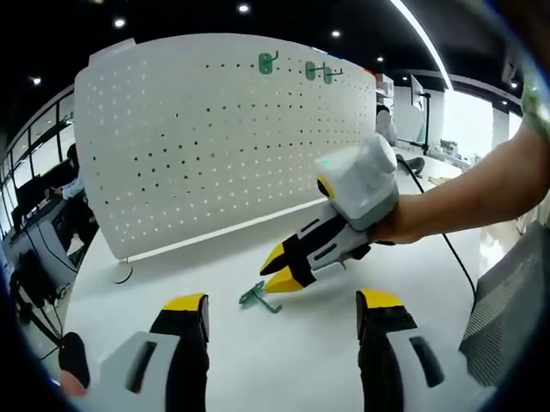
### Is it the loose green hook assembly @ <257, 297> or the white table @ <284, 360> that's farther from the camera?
the loose green hook assembly

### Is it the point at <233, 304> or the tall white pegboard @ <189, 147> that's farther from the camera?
the tall white pegboard @ <189, 147>

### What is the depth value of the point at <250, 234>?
34.1 cm

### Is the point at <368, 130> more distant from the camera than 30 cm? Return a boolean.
true

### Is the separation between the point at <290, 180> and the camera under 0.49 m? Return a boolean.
true

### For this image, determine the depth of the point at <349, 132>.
41.7 cm

